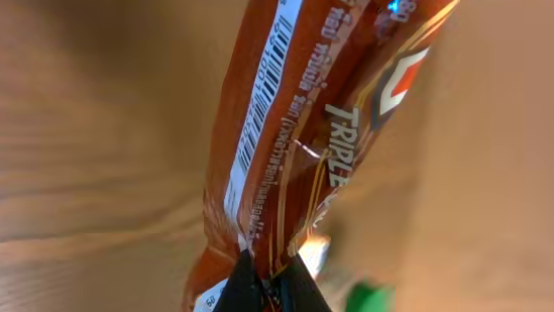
Please tell me the depth of the brown snack packet @ 297,125 as seen from the camera.
1. 7cm
2. 14cm
-> 1
If I drew a straight line from the spot at pixel 549,187 to the barcode @ 261,96, how long would it be?
1. 161cm
2. 67cm
3. 104cm
-> 2
Where along the depth axis is the barcode @ 261,96, counting from the camera?
1. 17cm
2. 8cm
-> 2
Is it the case that the spot at pixel 414,44 is closer to the camera than the spot at pixel 549,187?
1. Yes
2. No
-> 1
Which is farther away in this picture, the spot at pixel 72,60 or the spot at pixel 154,159?
1. the spot at pixel 72,60
2. the spot at pixel 154,159
-> 2
Is the spot at pixel 538,228 further away from the camera than the spot at pixel 346,73?
1. Yes
2. No
-> 1
